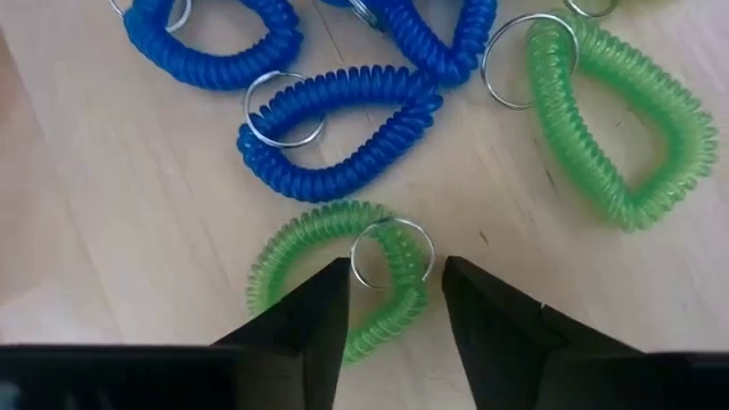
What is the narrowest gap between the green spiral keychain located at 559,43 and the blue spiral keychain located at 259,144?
around 12 millimetres
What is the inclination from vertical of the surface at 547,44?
around 77°
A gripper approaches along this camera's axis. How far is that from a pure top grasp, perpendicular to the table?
around 11°
